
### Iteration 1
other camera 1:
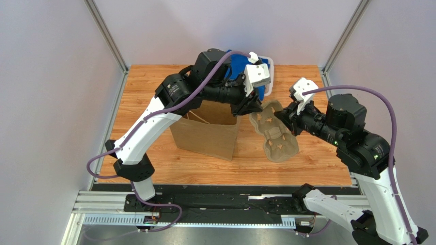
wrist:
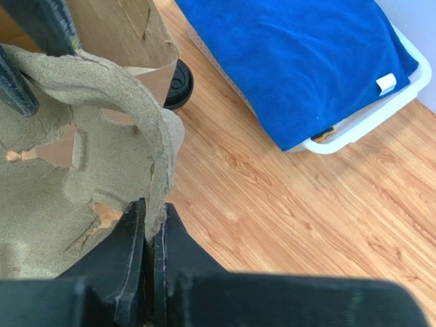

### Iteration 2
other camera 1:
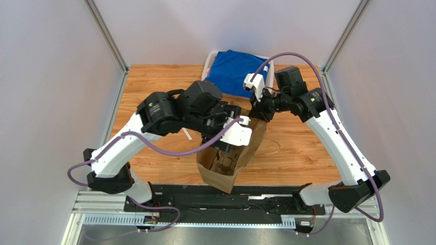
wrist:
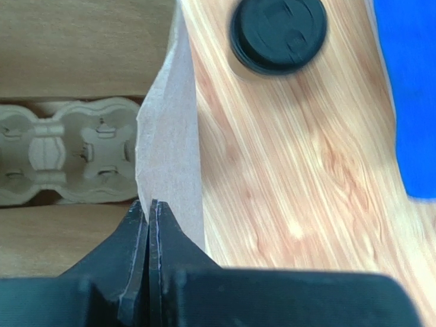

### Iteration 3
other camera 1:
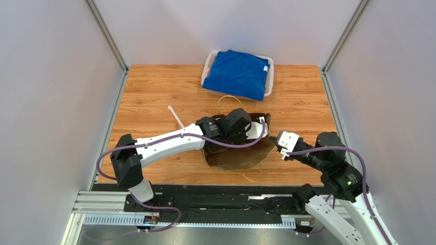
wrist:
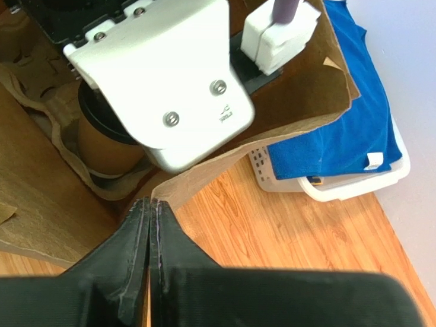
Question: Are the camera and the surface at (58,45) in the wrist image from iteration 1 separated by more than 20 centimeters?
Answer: no

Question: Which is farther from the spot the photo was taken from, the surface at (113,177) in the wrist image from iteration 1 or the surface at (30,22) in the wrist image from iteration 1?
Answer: the surface at (113,177) in the wrist image from iteration 1

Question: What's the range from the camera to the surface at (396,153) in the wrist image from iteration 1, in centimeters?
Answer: 69.4 centimeters

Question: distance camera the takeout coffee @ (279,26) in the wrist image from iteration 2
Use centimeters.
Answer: 34.7 centimeters

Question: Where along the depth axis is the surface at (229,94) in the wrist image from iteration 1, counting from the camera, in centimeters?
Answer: 65.2 centimeters

